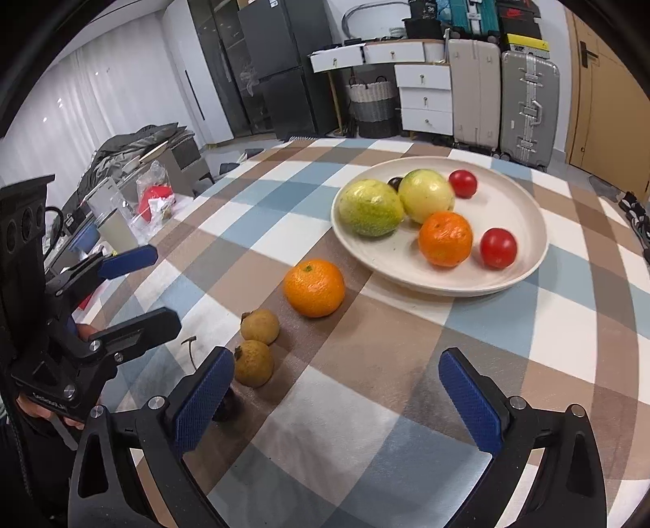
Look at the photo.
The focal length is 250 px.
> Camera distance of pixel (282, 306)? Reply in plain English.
Somewhere near 0.188m.
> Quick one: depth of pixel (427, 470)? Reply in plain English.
I'd say 0.096m.
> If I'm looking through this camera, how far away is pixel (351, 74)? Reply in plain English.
About 1.518m from the camera.
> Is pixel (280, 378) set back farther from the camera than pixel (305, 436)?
yes
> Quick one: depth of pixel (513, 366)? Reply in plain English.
Close to 0.120m.
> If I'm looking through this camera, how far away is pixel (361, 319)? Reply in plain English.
The camera is 0.167m from pixel (361, 319).
